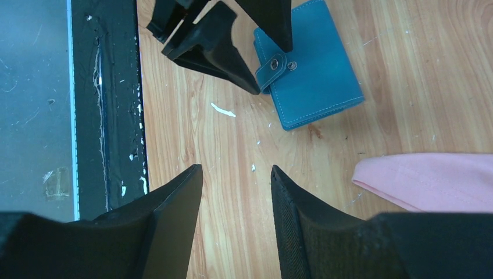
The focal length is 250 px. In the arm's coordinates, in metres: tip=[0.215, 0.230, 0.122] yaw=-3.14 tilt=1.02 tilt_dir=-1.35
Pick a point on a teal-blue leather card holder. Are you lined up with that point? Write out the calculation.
Teal-blue leather card holder: pixel (307, 78)
Where the gripper would land if lowered straight down: (274, 169)
Gap right in the picture ≈ 0.037 m
Gap up in the picture ≈ 0.083 m
Picture right, in the arm's axes = (cos(yaw), sin(yaw)) = (cos(-3.14), sin(-3.14)) = (-1.000, -0.002)
Picture up, in the arm's axes = (-sin(yaw), cos(yaw)) = (0.002, -1.000)
Move = gap right × picture right + gap up × picture up = 0.037 × (-1.000, -0.002) + 0.083 × (0.002, -1.000) = (-0.037, -0.083) m
New position = tip + move = (0.215, 0.230) + (-0.037, -0.083) = (0.178, 0.147) m
Length of the move = √((-0.037)² + (-0.083)²) = 0.091 m
Lined up (within 0.02 m)? 0.091 ≥ 0.02, so no
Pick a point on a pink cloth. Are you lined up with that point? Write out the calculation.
Pink cloth: pixel (427, 181)
Where the gripper would land if lowered straight down: (274, 169)
Gap right in the picture ≈ 0.127 m
Gap up in the picture ≈ -0.009 m
Picture right, in the arm's axes = (cos(yaw), sin(yaw)) = (cos(-3.14), sin(-3.14)) = (-1.000, -0.002)
Picture up, in the arm's axes = (-sin(yaw), cos(yaw)) = (0.002, -1.000)
Move = gap right × picture right + gap up × picture up = 0.127 × (-1.000, -0.002) + (-0.009) × (0.002, -1.000) = (-0.127, 0.009) m
New position = tip + move = (0.215, 0.230) + (-0.127, 0.009) = (0.088, 0.239) m
Length of the move = √((-0.127)² + 0.009²) = 0.127 m
Lined up (within 0.02 m)? 0.127 ≥ 0.02, so no
